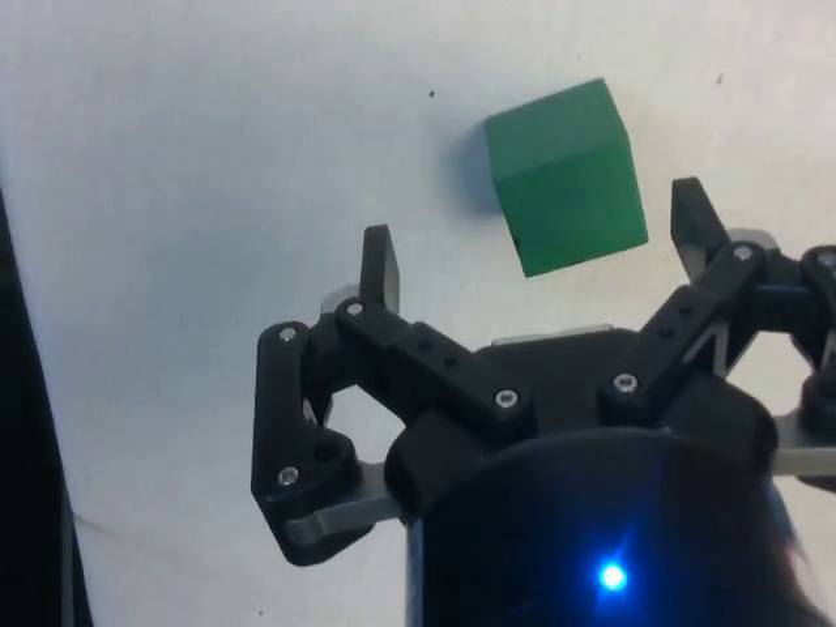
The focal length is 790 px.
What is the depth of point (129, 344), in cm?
40.5
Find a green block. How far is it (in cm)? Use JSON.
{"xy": [567, 176], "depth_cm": 28.7}
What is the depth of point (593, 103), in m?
0.306
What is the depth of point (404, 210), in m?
0.355
